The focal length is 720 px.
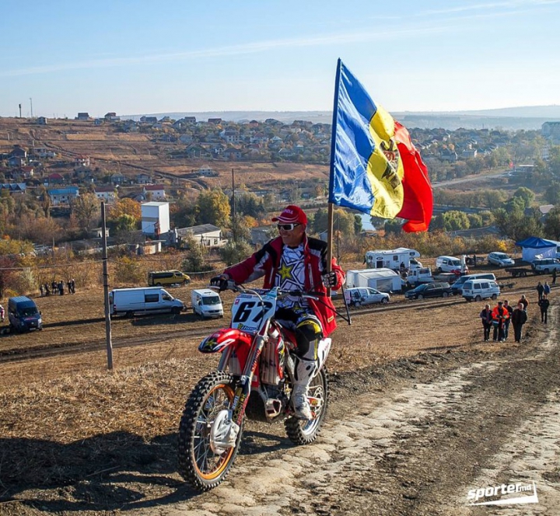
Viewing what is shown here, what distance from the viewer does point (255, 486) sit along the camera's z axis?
5.71m

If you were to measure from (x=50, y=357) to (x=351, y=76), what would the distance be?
2411cm

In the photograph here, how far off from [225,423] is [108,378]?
3.74 meters

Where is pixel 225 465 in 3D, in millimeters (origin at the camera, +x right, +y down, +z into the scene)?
(-440, 1669, 5746)

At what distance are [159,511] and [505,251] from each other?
225 ft

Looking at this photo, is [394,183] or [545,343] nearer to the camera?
[394,183]

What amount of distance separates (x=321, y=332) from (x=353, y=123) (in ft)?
12.8

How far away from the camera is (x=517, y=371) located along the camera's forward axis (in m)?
11.9

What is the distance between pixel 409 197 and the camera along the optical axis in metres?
9.93

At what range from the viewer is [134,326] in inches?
1522

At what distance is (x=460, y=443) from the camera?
7.23 metres

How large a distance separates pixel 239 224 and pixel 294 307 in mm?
65453

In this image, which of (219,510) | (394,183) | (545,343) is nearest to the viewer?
(219,510)

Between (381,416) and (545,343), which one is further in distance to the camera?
(545,343)

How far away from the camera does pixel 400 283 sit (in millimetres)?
49531

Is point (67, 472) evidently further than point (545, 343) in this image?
No

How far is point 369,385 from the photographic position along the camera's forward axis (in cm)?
955

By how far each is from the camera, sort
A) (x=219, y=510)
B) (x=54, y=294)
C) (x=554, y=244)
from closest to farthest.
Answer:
(x=219, y=510) < (x=54, y=294) < (x=554, y=244)

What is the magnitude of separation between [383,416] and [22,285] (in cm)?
4779

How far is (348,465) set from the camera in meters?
6.39

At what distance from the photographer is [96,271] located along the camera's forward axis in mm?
58531

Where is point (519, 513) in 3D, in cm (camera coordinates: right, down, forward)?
(186, 198, 556)

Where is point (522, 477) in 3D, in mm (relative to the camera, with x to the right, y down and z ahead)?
(2163, 1961, 6395)
